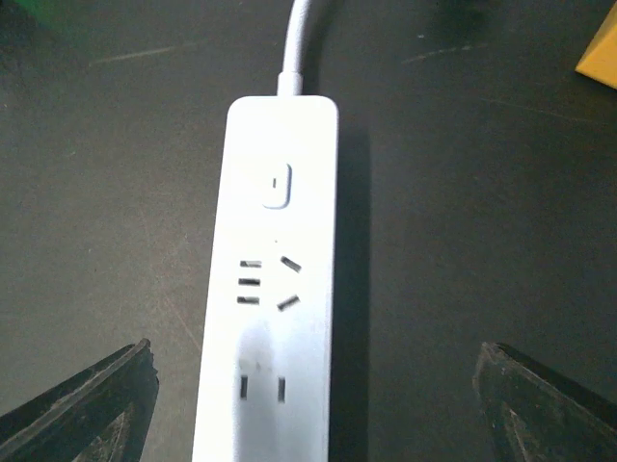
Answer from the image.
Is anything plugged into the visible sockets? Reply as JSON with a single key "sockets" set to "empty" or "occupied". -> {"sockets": "empty"}
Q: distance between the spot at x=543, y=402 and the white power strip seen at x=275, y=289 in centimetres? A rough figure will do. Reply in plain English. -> I'd say 8 cm.
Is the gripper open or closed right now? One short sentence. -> The gripper is open.
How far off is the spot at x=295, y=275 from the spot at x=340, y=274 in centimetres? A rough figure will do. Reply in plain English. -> About 3 cm apart.
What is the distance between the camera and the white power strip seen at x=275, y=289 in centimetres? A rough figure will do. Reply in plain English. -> Depth: 13 cm.
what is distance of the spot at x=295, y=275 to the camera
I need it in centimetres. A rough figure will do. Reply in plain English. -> I'd say 13 cm.
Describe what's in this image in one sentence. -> A white power strip with a cable running out of its far end lies on a dark, scuffed surface between two black gripper fingers, with a bit of something yellow at the top right corner.
